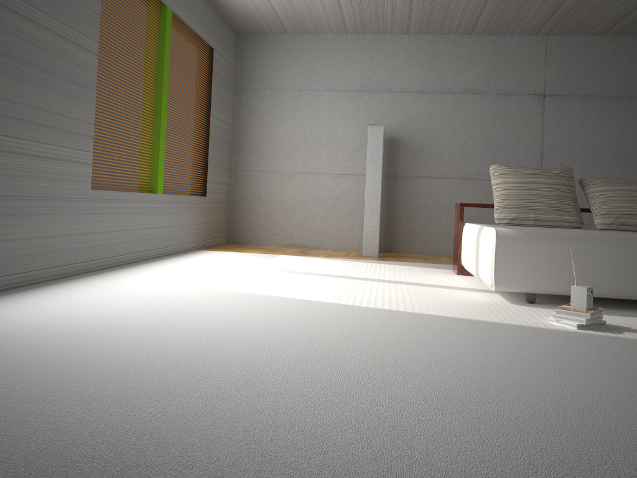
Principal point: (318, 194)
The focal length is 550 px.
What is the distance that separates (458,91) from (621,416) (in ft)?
21.4

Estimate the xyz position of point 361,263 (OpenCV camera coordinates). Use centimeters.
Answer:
(48, 76, 611)

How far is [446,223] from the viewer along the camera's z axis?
7810 mm

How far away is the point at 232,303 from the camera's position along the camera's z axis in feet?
11.1

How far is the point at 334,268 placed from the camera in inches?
217

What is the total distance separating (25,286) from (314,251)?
4.27 m

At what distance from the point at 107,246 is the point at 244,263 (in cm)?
140

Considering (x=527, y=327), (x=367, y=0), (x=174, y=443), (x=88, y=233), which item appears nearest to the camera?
(x=174, y=443)

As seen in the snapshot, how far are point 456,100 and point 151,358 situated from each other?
657cm

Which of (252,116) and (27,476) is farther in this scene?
(252,116)

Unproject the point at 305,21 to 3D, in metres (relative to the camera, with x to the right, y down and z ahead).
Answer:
(-0.18, -2.39, 7.58)

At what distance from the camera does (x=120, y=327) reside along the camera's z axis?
8.65ft

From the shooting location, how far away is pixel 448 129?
7837mm

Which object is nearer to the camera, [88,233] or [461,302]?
[461,302]

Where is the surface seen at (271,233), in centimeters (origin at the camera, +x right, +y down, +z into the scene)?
(-69, 56, 812)

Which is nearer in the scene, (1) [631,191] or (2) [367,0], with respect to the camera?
(1) [631,191]

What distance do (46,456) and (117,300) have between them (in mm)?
2071

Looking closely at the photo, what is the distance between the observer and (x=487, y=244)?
13.2 feet

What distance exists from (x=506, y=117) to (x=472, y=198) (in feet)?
4.04

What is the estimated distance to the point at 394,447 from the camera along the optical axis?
1.45 metres

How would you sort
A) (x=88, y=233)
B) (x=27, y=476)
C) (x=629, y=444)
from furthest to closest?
(x=88, y=233) → (x=629, y=444) → (x=27, y=476)

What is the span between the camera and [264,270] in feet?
16.7

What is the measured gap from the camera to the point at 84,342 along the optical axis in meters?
2.33
